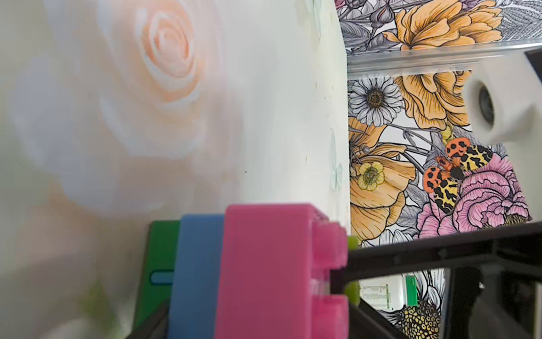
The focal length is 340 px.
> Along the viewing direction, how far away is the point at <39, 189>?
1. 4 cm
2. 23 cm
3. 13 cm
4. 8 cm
4
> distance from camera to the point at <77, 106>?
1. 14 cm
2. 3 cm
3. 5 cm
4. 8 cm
4
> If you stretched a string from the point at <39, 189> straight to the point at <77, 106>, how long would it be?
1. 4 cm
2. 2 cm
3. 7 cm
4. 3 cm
2
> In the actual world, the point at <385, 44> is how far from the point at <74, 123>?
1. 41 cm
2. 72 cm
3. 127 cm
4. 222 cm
2
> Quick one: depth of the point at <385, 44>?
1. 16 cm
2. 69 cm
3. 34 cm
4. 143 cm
2
